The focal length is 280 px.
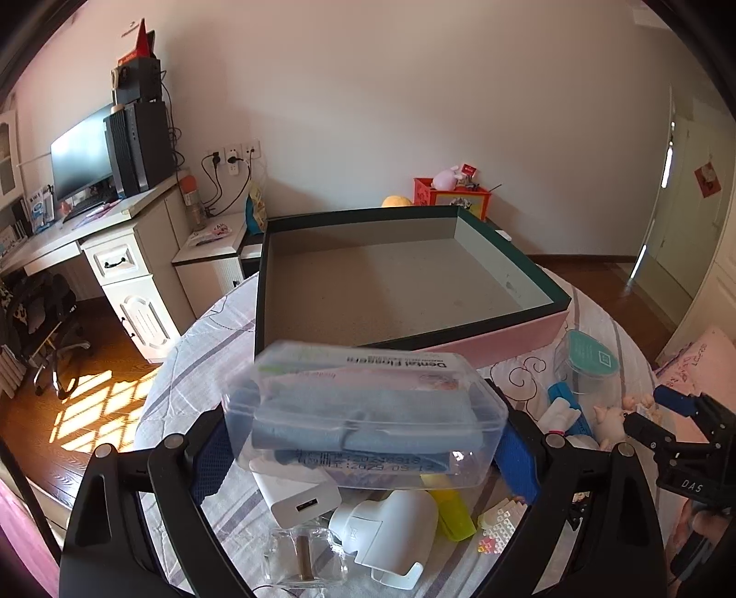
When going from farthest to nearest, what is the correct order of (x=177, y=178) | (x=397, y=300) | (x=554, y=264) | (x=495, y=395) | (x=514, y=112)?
(x=554, y=264) > (x=514, y=112) > (x=177, y=178) > (x=397, y=300) > (x=495, y=395)

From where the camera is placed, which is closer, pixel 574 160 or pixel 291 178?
pixel 291 178

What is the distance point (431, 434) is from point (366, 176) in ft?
4.449

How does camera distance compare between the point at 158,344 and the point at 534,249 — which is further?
the point at 534,249

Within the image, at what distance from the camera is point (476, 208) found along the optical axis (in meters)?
1.223

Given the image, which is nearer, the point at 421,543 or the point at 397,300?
the point at 421,543

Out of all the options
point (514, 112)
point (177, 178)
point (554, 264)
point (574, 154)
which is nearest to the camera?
point (177, 178)

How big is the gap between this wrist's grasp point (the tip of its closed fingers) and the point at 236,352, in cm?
16.3

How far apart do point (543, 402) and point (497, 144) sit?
1.507 meters

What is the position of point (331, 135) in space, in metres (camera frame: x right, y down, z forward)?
(-0.138, -0.755, 1.117)

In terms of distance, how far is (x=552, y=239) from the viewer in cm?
168.1

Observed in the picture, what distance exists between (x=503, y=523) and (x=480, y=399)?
0.373ft

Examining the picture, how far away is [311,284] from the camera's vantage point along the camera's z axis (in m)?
0.322

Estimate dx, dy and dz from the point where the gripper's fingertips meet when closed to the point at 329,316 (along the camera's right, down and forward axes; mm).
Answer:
(-33, -22, 150)

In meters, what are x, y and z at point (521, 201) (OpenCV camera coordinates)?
(0.981, -0.626, 1.462)

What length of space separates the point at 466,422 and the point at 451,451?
0.033 feet

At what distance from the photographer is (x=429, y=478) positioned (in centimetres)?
7.5

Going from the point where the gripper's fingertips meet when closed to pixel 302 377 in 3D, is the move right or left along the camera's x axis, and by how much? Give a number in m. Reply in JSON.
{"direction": "left", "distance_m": 0.020}

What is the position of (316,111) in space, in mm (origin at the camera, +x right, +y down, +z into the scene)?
(-200, -846, 1032)

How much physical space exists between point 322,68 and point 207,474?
1.365 m

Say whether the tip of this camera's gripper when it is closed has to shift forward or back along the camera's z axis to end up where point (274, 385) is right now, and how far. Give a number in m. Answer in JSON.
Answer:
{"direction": "back", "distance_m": 0.041}

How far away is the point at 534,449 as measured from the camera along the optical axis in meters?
0.063

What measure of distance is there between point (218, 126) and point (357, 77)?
2.161ft

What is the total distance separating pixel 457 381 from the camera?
0.311 feet

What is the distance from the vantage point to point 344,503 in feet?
0.444

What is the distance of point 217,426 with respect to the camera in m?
0.075

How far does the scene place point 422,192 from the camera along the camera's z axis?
1.250 m
